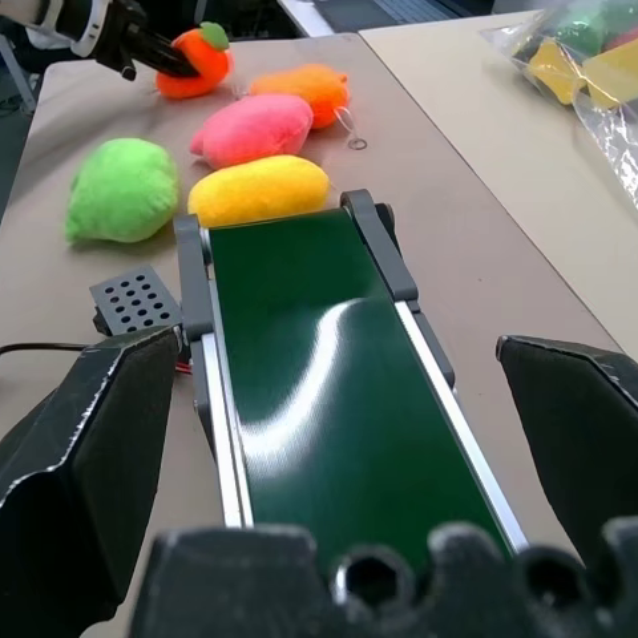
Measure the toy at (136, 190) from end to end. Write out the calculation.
True span ≈ 7.5 cm
Edges: (71, 189), (176, 191)
Apparent span = √((176 - 71)² + (191 - 189)²) = 105 px
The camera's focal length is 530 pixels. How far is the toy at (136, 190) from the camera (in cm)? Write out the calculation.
Distance from the camera = focal length · true span / apparent span = 530 · 7.5 / 105 = 37.9 cm
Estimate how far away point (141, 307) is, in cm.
29.6
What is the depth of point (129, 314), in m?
0.293
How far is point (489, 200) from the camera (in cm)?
41.2
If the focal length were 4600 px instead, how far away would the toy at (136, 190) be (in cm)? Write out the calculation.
Distance from the camera = focal length · true span / apparent span = 4600 · 7.5 / 105 = 328.6 cm
